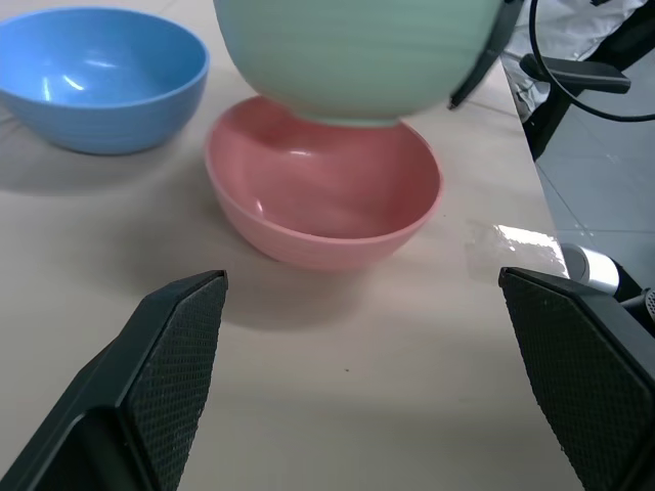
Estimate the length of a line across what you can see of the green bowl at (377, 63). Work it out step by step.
Actual span ~ 11.2 cm
Edge pixels: (234, 63), (474, 63)
Apparent span = 474 - 234 = 240 px
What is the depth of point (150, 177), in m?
0.26
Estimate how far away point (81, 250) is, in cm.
21.6
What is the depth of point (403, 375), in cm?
20.0
